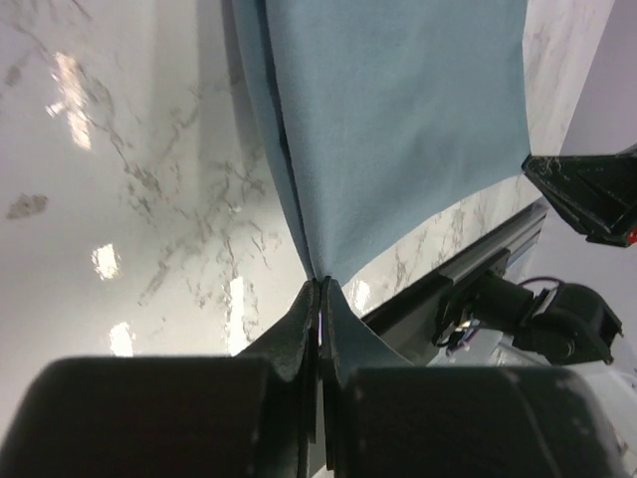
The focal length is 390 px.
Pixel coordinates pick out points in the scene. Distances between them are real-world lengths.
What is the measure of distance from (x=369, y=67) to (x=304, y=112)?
0.053 m

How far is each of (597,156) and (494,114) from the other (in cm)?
9.8

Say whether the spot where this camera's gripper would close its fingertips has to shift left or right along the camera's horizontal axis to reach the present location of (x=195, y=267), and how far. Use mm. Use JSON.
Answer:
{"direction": "left", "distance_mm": 54}

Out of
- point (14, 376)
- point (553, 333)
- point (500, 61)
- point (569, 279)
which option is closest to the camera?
point (14, 376)

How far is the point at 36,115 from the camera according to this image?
0.357 feet

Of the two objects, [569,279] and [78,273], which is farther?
[569,279]

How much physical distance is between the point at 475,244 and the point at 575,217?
0.491ft

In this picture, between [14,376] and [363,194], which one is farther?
[363,194]

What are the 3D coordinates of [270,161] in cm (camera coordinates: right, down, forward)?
(-2.1, -3.1, 15.2)

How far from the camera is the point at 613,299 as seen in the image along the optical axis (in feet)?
2.226

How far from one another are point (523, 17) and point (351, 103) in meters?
0.205

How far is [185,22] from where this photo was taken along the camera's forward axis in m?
0.129

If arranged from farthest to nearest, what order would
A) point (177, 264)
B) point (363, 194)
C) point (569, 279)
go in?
point (569, 279)
point (363, 194)
point (177, 264)

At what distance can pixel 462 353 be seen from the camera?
1.896 ft

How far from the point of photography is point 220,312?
0.191 meters

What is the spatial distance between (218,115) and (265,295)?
9.9 centimetres

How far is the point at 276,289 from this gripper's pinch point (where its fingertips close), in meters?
0.072

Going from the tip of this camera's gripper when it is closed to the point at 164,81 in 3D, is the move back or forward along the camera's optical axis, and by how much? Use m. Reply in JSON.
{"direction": "back", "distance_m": 0.018}

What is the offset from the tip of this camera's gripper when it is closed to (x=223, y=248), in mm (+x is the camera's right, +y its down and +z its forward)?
(-44, -15, 28)

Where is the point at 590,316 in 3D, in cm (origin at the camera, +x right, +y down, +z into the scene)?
(28.2, 8.0, 40.9)

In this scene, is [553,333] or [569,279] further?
[569,279]

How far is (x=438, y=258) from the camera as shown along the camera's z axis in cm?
38.4

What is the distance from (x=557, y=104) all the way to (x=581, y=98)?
171mm

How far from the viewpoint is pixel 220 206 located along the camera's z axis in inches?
6.60

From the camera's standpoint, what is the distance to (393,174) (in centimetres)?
20.6

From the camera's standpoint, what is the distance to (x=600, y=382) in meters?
0.405

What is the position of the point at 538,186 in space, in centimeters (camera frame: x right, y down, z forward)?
(17.5, -4.4, 31.6)
